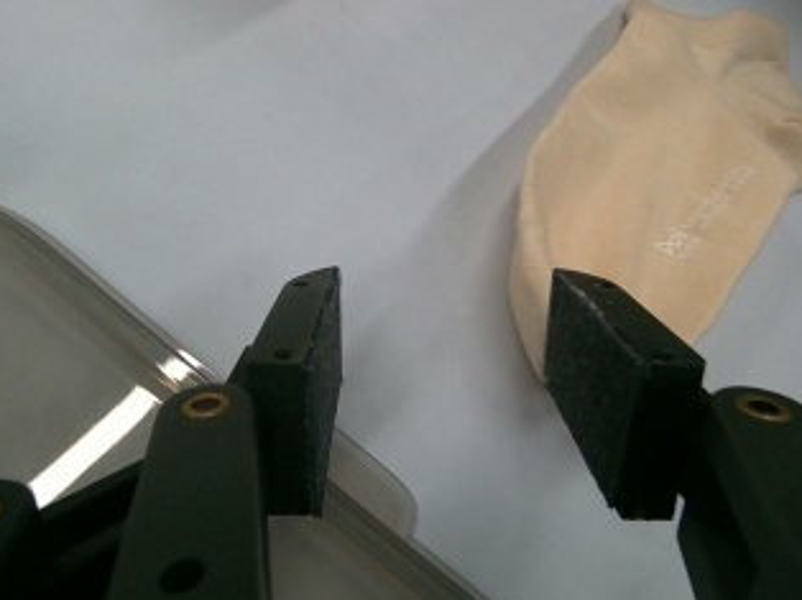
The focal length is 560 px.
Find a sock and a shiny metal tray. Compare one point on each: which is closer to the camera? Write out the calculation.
Sock: at (685, 139), depth ≈ 19.1 cm
Shiny metal tray: at (16, 374), depth ≈ 11.3 cm
Depths: 11.3 < 19.1
Answer: shiny metal tray
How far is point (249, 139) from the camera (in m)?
0.150
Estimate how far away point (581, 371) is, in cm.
9.0
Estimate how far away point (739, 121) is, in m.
0.196
